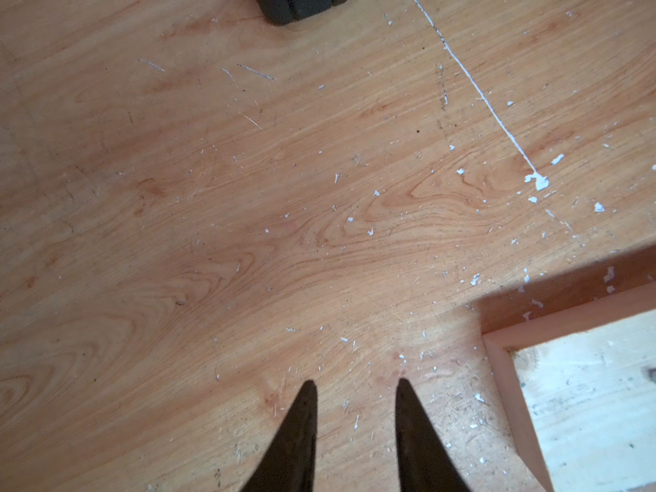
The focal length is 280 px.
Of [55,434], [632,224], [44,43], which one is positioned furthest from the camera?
[44,43]

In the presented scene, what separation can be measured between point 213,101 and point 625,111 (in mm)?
318

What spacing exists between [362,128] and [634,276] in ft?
0.717

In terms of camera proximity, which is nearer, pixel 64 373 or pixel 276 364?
pixel 276 364

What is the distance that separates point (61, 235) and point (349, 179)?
0.231 meters

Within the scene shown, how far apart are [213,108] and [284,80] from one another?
0.200 feet

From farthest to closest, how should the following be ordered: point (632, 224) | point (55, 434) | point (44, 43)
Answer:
point (44, 43) > point (55, 434) > point (632, 224)

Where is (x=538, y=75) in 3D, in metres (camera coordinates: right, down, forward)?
(0.162, -0.123, 0.192)

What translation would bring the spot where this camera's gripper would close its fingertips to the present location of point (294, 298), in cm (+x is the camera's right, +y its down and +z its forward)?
(-3.4, -1.2, 11.2)

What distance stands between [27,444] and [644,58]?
1.752ft

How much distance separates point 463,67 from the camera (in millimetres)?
201

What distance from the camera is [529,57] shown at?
19.4cm

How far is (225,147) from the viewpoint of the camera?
22.6 cm

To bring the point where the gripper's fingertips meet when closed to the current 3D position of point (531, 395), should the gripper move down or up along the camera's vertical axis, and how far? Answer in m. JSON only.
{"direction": "down", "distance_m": 0.029}

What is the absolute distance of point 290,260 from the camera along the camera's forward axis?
21.1 centimetres

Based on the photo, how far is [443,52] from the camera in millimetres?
204

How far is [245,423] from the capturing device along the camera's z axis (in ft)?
0.680

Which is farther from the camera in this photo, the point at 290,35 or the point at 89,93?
the point at 89,93

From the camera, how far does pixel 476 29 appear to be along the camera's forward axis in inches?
7.94

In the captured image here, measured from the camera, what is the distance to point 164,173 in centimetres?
23.2

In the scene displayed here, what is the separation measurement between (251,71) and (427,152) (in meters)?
0.154

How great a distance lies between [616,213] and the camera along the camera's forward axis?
17.7 centimetres

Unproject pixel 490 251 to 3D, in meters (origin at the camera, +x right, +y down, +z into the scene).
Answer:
(0.118, 0.003, 0.189)

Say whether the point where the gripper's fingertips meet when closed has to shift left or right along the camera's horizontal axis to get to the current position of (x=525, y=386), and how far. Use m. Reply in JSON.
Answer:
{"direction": "right", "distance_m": 0.099}

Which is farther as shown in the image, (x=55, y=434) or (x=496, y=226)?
(x=55, y=434)

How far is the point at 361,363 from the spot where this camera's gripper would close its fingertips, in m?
0.107

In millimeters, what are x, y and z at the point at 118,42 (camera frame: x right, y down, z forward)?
(-175, -161, 248)
